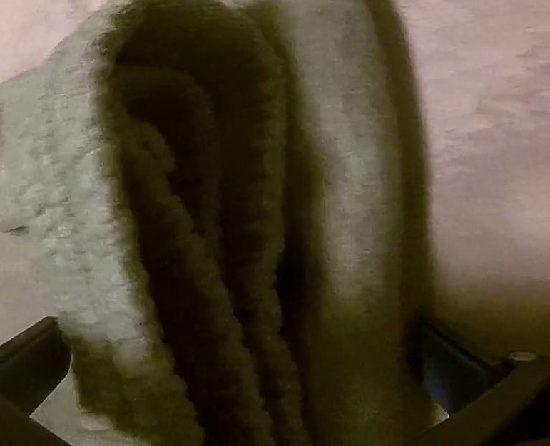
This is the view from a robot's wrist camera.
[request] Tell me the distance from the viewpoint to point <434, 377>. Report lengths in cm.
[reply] 11.4
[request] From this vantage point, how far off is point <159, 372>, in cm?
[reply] 10.4
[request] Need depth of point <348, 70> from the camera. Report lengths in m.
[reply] 0.149
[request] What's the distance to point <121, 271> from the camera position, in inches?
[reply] 4.1
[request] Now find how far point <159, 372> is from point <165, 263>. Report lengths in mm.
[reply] 24
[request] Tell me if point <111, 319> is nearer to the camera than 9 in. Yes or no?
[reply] yes
